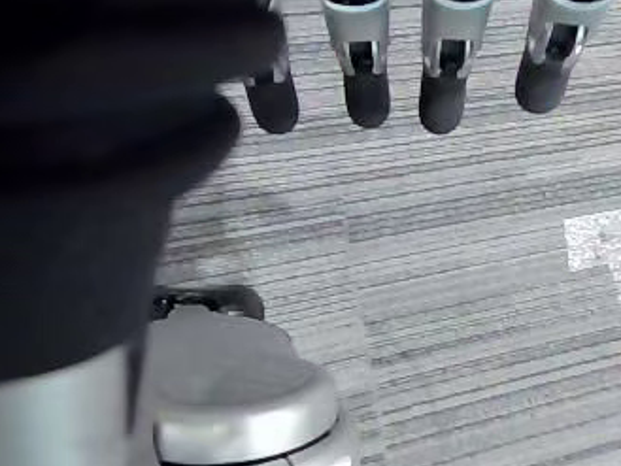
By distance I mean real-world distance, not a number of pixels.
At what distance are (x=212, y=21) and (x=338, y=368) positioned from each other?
50.9 cm

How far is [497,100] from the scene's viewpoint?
0.609 meters

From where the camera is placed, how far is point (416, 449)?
0.556m

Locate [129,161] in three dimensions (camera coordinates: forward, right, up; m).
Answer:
(0.087, -0.025, 0.010)

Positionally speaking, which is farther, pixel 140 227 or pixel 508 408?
pixel 508 408

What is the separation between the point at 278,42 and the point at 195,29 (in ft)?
0.059

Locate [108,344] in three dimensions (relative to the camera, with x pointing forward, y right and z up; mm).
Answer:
(112, -35, -19)

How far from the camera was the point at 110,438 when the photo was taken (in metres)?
0.128

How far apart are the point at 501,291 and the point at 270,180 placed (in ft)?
0.830

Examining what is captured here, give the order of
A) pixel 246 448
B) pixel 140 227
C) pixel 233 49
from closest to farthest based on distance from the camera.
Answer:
pixel 233 49, pixel 140 227, pixel 246 448

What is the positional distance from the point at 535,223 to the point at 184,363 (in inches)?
17.39

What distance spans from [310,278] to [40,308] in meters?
0.459

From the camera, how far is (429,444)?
55.8 cm

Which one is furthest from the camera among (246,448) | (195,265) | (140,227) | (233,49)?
(195,265)

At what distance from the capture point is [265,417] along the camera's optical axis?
23.5 cm

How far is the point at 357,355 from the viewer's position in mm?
556

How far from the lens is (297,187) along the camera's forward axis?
0.562m

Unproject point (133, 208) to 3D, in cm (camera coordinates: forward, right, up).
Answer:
(9.2, -2.6, 0.4)

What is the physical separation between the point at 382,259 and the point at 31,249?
19.39 inches

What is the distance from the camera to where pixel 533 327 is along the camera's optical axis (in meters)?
0.589

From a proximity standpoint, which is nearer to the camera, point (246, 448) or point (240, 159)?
point (246, 448)

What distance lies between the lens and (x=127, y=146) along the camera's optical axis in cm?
8.6

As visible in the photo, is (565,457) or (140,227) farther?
(565,457)
